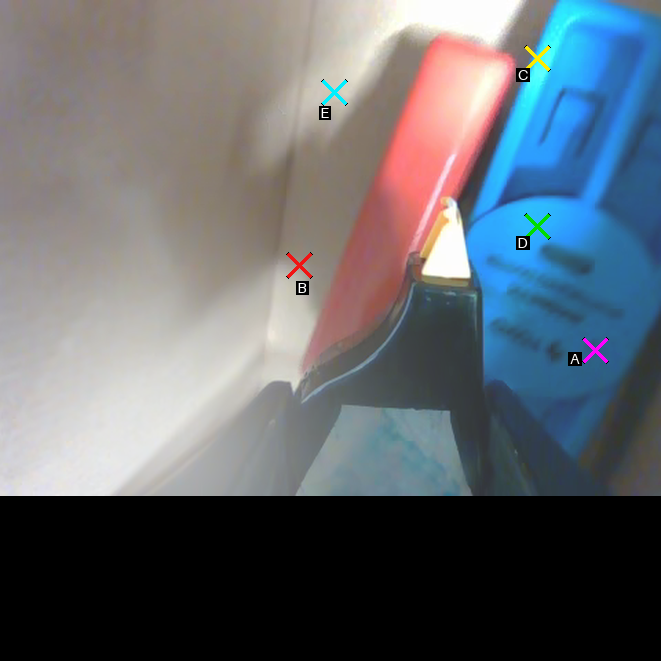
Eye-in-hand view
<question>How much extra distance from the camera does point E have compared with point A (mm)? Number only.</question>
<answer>46</answer>
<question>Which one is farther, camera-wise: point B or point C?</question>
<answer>point B</answer>
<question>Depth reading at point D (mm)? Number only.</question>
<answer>105</answer>
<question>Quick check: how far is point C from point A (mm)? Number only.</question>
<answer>72</answer>
